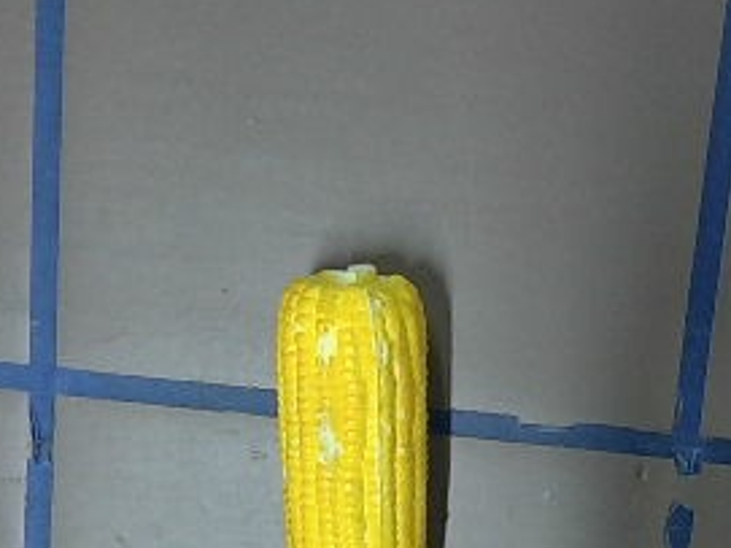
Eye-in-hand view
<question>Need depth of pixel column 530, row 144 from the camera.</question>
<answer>44.4 cm.</answer>
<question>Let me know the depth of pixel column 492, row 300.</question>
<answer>45.0 cm.</answer>
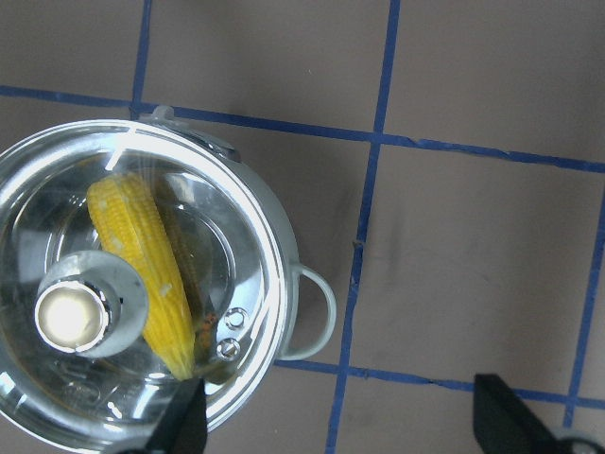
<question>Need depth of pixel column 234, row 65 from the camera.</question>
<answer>43.3 cm.</answer>
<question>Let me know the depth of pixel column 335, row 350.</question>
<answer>44.7 cm.</answer>
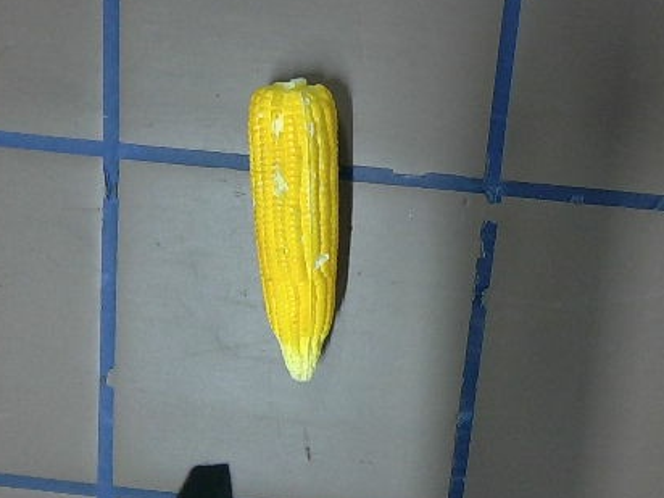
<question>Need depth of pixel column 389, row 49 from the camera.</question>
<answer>44.0 cm.</answer>
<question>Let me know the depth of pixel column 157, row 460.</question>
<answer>52.6 cm.</answer>
